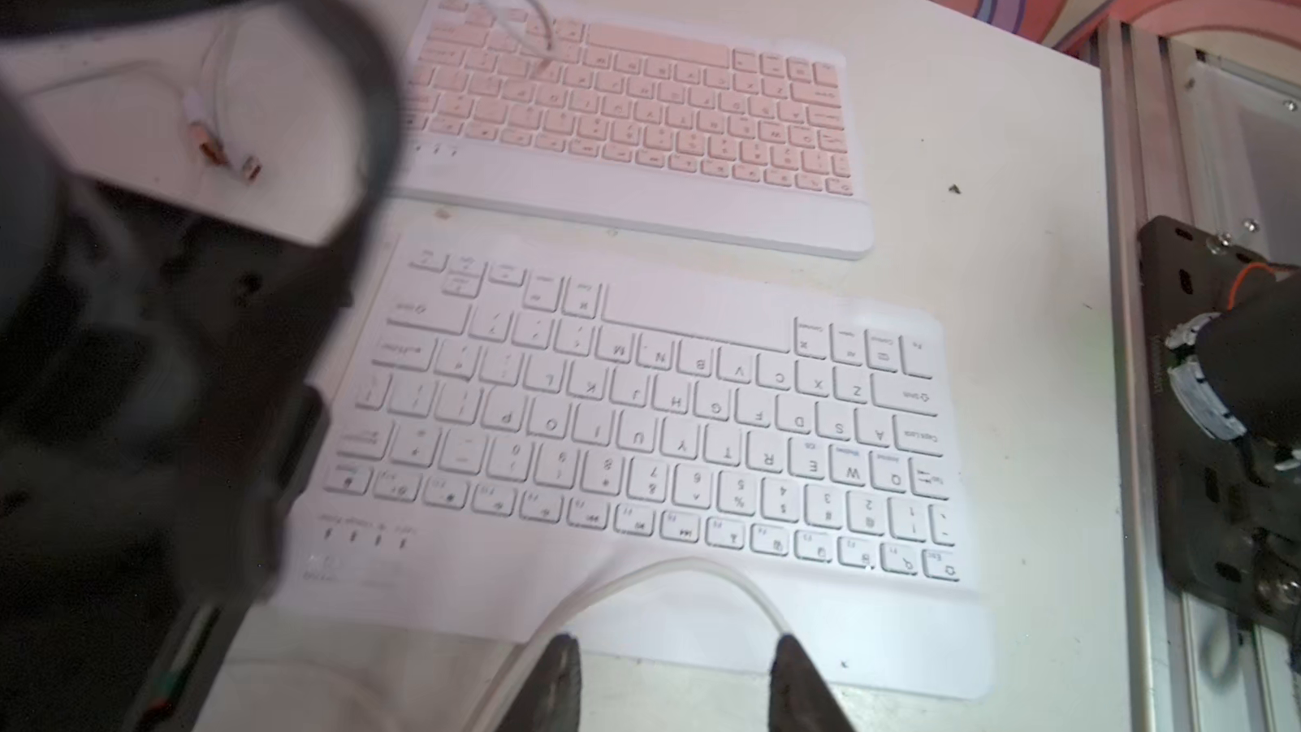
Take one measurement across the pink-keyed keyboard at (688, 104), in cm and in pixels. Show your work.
Physical size ~ 23.6 cm
Edges: (415, 60), (845, 130)
Apparent size = sqrt((845 - 415)**2 + (130 - 60)**2) = 436 px
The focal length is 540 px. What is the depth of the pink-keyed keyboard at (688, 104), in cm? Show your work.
Depth = focal length * physical size / apparent size = 540 * 23.6 / 436 = 29.2 cm
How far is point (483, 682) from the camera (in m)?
0.170
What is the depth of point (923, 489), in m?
0.219
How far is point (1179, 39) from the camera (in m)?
0.413
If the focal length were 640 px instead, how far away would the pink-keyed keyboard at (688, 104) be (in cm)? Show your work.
Depth = focal length * physical size / apparent size = 640 * 23.6 / 436 = 34.6 cm
